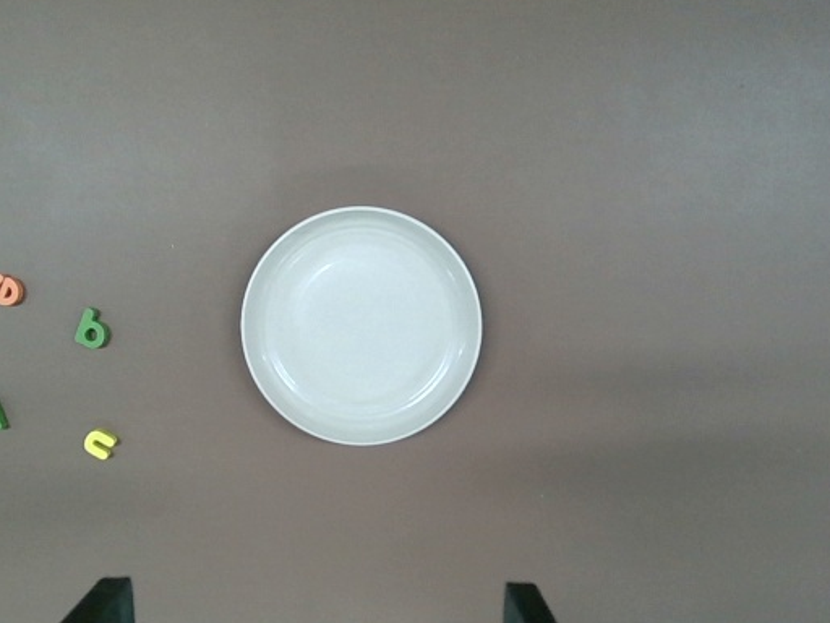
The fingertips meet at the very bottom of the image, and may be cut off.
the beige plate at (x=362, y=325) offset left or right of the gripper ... 0.01 meters right
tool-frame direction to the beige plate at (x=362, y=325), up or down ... up
